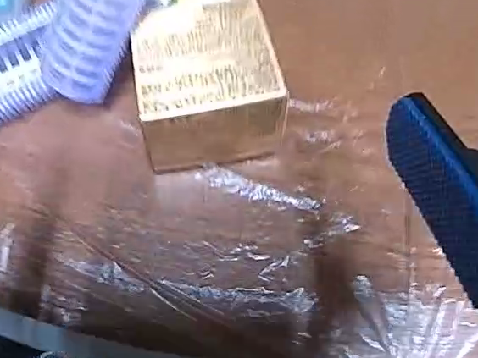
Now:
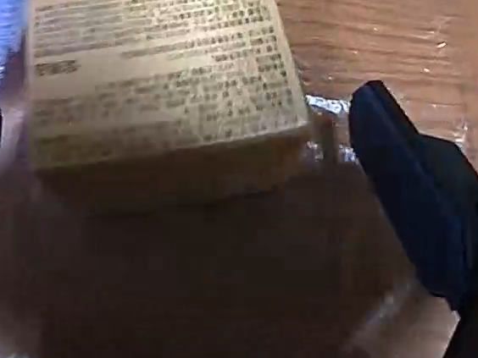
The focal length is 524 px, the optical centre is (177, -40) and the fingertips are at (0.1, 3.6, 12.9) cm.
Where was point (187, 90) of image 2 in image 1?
[223, 78]
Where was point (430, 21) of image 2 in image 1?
[376, 58]
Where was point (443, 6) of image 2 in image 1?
[387, 49]
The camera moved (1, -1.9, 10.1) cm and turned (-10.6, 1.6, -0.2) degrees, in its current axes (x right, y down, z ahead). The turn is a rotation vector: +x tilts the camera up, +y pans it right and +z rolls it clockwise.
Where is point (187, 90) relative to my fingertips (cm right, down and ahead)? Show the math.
Same point in image 1: (223, 78)
Lens distortion: small
Corrected for the turn = (223, 78) rotated by (10.6, -1.6, 0.2) degrees = (207, -21)
Shift in y = -21 - 90 = -111 px
Pixels from centre = -21 - (-40) = 19 px
Depth = (focal length * move down - pixels from centre * move ahead) / shift = (524 * (-1.9) - 19 * 10.1) / (-111) = (-995.6 - 191.9) / (-111) = -1187.5 / (-111) = 10.7 cm
Right of the camera = (x - centre x) * depth / focal length = (187 - 177) * 10.7 / 524 = 0.2 cm
Down from the camera = (y - centre y) * depth / focal length = (90 - (-40)) * 10.7 / 524 = 2.7 cm
Offset = (right, down, depth) - fingertips = (0.2, 2.7, 10.7) - (0.1, 3.6, 12.9) = (0.1, -0.9, -2.2) cm
Between the fingers? maybe
